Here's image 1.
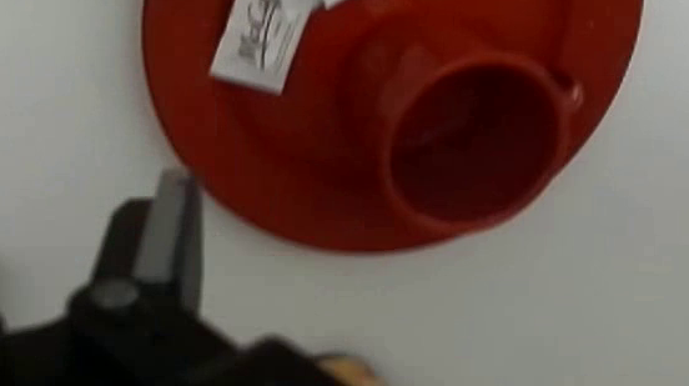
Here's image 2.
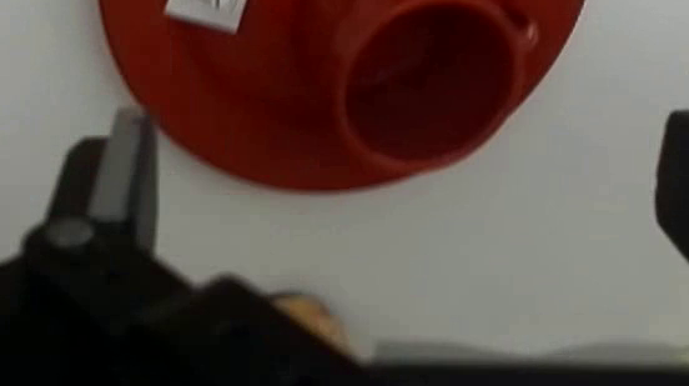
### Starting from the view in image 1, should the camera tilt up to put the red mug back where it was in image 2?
no

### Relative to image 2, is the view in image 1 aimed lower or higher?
higher

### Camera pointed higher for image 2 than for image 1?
no

